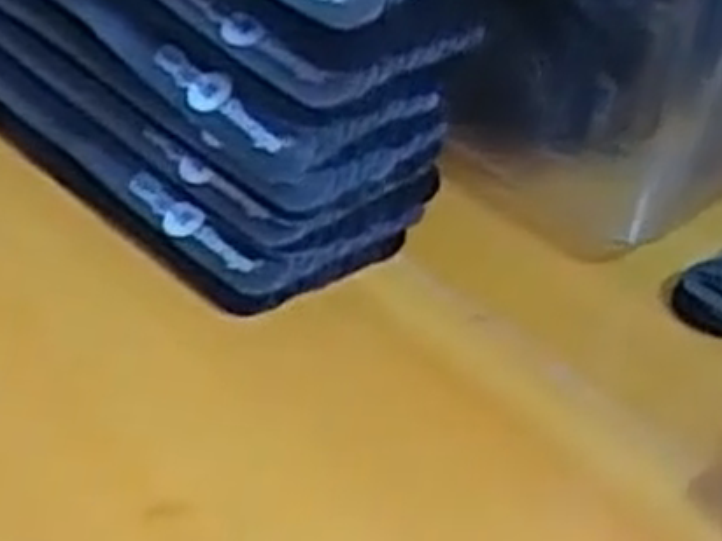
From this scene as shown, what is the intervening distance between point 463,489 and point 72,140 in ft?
0.577

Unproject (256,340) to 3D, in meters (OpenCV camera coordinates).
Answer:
(-0.030, 0.020, 0.398)

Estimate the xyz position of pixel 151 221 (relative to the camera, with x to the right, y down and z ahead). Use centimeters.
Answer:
(-6.5, -1.5, 43.1)

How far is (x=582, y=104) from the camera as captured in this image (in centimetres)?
45.2

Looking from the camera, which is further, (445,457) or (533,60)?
(533,60)

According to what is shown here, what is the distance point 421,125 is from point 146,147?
3.34 inches

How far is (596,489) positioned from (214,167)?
0.142m

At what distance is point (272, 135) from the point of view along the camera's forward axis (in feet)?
1.241

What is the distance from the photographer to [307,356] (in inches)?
15.48

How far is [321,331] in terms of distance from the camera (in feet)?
1.324

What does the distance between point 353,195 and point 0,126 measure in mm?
141

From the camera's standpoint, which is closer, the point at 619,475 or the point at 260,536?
the point at 260,536

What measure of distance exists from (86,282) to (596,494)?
0.525 feet

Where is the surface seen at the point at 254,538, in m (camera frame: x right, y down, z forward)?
(-0.026, 0.065, 0.340)

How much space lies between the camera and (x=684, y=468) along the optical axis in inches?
14.89

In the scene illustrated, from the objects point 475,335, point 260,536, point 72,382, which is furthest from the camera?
point 475,335

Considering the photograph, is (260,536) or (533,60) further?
(533,60)

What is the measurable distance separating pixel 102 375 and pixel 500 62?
15.8 centimetres

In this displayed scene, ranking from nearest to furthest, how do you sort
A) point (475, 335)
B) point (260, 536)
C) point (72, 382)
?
1. point (260, 536)
2. point (72, 382)
3. point (475, 335)

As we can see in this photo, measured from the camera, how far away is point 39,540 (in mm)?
334

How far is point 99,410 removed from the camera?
366mm

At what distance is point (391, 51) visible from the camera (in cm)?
37.7

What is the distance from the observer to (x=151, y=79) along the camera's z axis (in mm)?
408
